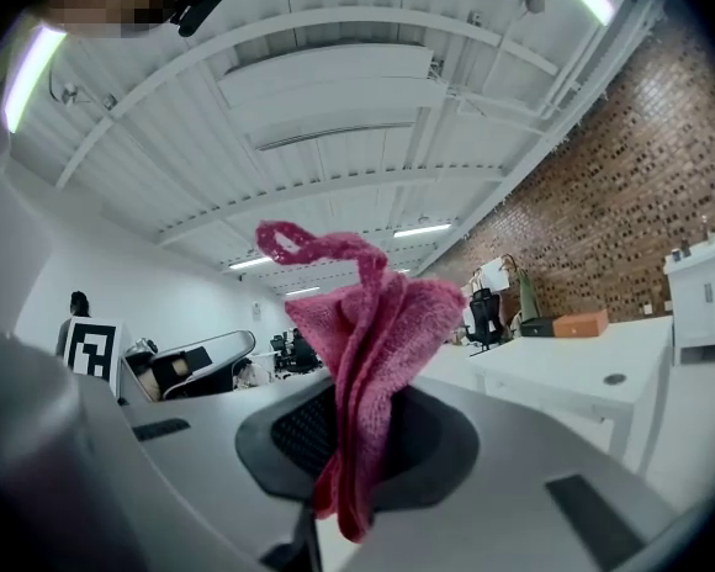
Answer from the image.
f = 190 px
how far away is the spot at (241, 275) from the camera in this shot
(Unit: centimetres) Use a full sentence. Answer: The depth of the spot at (241, 275) is 469.7 centimetres.
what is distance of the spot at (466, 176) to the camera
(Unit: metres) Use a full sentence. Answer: Relative to the camera, the spot at (466, 176) sits at a depth of 2.242 metres.
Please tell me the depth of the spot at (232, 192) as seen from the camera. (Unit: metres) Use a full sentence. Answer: The spot at (232, 192) lies at roughly 1.996 metres from the camera.
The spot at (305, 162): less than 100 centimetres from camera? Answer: No.
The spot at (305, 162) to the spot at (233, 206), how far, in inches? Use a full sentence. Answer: The spot at (305, 162) and the spot at (233, 206) sit about 47.9 inches from each other.
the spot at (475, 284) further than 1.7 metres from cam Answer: Yes.
